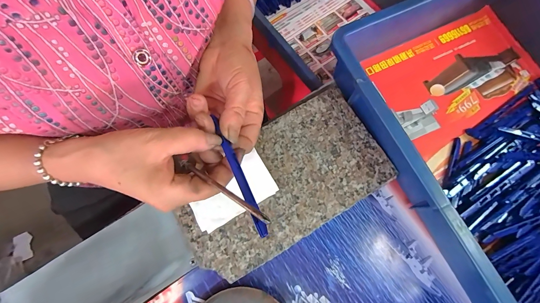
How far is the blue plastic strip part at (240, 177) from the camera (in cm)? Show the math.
Edges: (211, 116), (267, 235)
True span ~ 11.0 cm
Span in pixels = sqrt((267 - 211)**2 + (235 - 116)**2) = 132 px
Focal length ~ 260 px
Distance from the camera = focal length * true span / span in pixels = 260 * 11.0 / 132 = 21.7 cm
